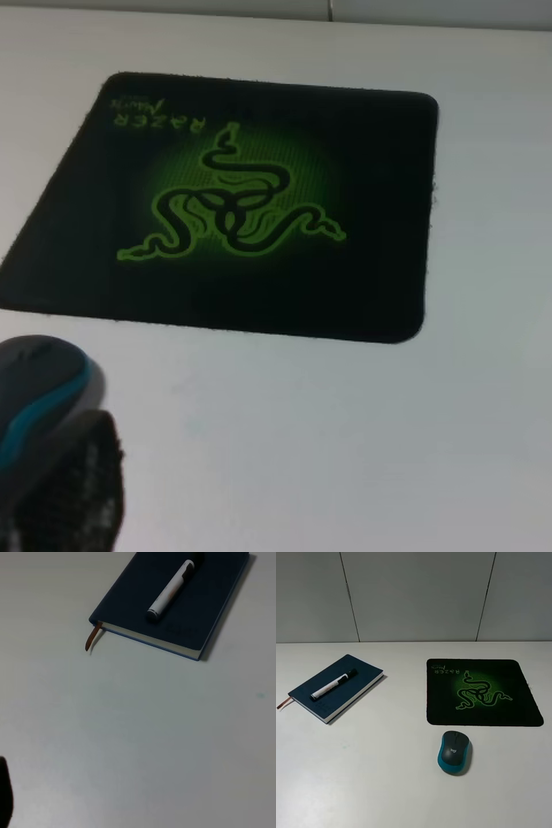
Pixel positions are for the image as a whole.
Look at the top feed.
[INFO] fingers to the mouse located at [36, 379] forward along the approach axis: 23.3 centimeters
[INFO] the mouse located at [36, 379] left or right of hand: left
